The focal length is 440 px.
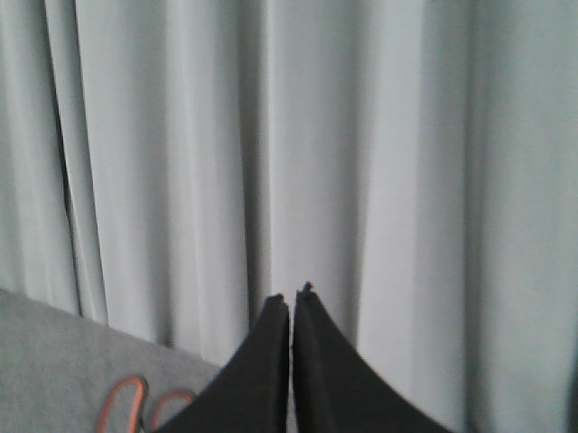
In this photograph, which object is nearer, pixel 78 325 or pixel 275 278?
pixel 275 278

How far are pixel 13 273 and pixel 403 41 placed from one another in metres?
0.820

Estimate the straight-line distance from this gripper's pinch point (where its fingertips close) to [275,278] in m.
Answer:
0.433

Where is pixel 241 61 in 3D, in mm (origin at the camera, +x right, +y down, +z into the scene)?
(-61, -174, 532)

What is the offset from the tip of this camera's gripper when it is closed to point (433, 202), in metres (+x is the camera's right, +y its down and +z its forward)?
(0.136, -0.036, 0.312)

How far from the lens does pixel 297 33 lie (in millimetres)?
463

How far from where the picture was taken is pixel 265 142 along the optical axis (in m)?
0.560

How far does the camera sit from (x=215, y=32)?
0.500 metres

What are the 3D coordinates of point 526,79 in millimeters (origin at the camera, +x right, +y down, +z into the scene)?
(219, -119, 416)

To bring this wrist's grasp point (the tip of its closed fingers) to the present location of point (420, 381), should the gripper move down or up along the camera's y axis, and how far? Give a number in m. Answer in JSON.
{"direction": "down", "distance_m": 0.158}

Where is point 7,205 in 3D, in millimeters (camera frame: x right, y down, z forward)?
(-513, -4, 804)

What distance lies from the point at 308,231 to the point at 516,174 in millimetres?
229

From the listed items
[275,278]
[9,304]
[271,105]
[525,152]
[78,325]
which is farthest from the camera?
[9,304]

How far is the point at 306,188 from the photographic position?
0.519 m

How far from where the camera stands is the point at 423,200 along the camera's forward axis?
431mm

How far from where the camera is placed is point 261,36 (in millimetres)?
507

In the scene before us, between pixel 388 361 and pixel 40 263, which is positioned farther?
pixel 40 263

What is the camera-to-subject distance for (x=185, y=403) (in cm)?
55.6

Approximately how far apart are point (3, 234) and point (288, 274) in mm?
614

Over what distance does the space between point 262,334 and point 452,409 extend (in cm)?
48.0

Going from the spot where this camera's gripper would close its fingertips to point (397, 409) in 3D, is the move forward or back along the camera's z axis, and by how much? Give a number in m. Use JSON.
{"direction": "back", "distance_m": 0.052}

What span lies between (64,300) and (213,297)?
1.084 feet

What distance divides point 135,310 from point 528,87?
0.609m

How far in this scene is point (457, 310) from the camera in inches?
18.22

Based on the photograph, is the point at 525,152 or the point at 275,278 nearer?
the point at 525,152

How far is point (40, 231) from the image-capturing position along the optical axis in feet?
2.453

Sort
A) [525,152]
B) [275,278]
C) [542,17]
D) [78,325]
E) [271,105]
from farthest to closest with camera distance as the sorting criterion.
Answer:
[78,325]
[275,278]
[271,105]
[525,152]
[542,17]
